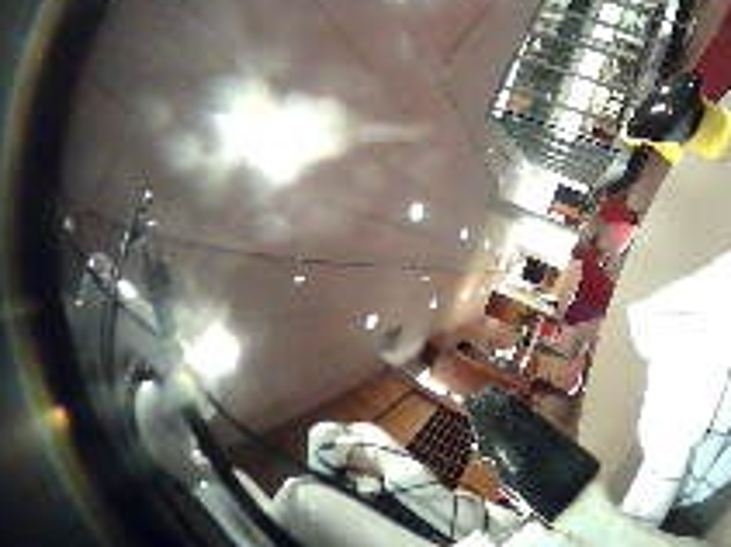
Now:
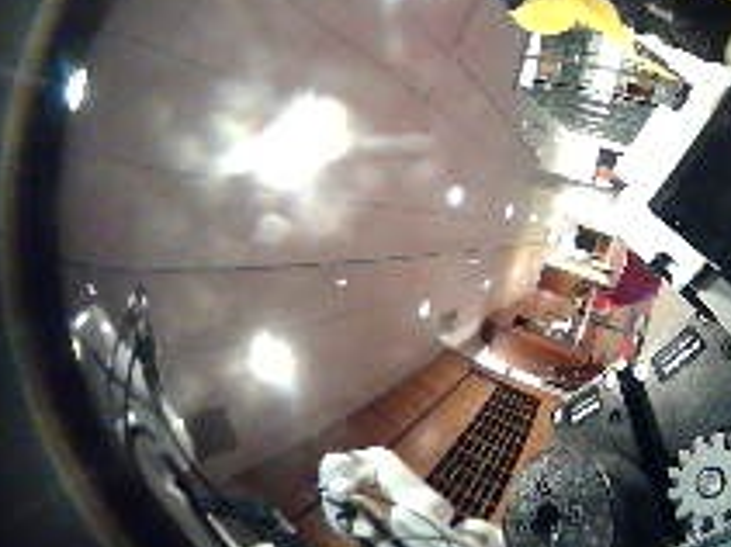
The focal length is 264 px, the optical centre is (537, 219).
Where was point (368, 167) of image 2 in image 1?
[345, 169]
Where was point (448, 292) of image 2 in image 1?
[397, 306]
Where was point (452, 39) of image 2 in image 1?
[437, 65]
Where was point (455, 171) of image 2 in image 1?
[422, 187]
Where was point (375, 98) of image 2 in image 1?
[361, 103]
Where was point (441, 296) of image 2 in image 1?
[390, 308]
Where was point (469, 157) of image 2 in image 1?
[436, 176]
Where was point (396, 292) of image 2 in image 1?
[348, 298]
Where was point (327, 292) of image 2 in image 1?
[284, 287]
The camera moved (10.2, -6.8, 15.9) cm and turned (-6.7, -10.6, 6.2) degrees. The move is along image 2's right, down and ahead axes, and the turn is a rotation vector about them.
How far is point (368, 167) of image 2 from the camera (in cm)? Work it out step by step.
Match in image 1: (345, 169)
Lens distortion: too large to triangulate
Depth ≈ 220.7 cm
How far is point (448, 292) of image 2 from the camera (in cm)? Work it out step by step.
Match in image 1: (397, 306)
Lens distortion: too large to triangulate
Depth ≈ 406.6 cm
